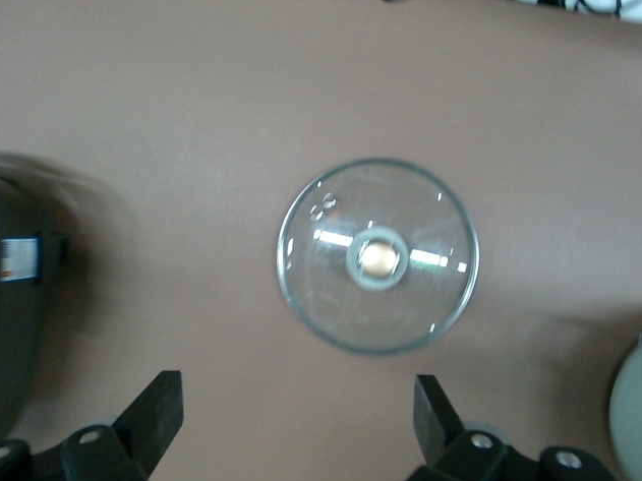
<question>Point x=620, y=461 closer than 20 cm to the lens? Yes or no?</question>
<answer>No</answer>
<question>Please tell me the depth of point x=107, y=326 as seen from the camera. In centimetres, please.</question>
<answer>50.8 cm</answer>
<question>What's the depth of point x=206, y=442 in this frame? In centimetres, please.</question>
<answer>50.2 cm</answer>
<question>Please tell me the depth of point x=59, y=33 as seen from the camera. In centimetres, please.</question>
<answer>50.5 cm</answer>
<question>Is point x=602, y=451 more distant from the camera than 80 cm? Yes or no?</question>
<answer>No</answer>
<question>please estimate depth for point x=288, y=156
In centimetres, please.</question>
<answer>49.0 cm</answer>
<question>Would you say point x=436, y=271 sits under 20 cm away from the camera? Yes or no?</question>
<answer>No</answer>
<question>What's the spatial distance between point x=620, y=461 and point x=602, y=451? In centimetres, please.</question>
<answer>3.1 cm</answer>
